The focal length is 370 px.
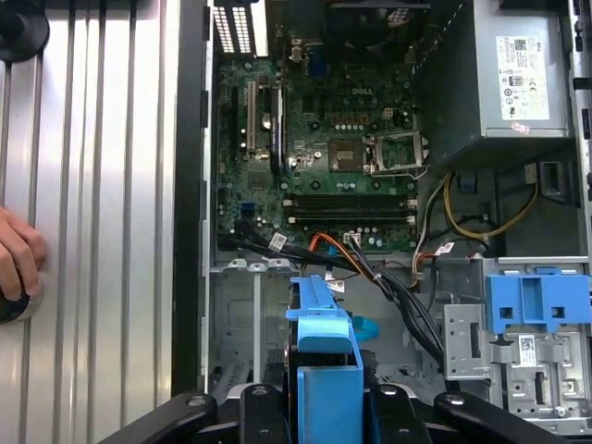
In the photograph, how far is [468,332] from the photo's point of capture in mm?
296

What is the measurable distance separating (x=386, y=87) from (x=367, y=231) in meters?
0.186

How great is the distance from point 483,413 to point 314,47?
42.6cm

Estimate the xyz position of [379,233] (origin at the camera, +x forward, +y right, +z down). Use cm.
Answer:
(44.2, 10.3, 0.9)

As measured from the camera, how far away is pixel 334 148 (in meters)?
0.453

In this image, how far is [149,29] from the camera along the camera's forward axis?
48.5 centimetres

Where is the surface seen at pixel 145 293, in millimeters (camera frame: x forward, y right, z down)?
(452, -183, 83)

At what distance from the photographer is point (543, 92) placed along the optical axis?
0.320 metres

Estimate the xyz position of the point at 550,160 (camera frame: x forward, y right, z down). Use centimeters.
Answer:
(34.6, 24.5, -6.3)

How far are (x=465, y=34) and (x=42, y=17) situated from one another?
521 millimetres

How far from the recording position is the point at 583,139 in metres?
0.308

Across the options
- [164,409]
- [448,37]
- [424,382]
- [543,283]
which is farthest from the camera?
[424,382]

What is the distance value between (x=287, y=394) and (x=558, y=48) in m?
0.380

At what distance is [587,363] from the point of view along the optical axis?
0.297 metres

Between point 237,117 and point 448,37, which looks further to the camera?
point 237,117

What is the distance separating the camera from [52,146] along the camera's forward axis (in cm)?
46.6

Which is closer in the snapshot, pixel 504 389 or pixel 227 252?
pixel 504 389

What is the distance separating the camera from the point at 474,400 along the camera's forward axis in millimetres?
108

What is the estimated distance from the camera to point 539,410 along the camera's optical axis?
0.294 m

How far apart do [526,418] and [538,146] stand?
238 mm

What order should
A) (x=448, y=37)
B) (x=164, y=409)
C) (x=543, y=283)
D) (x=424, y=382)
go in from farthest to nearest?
1. (x=424, y=382)
2. (x=448, y=37)
3. (x=543, y=283)
4. (x=164, y=409)

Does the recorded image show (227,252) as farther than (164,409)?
Yes

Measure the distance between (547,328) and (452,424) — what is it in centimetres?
24.5
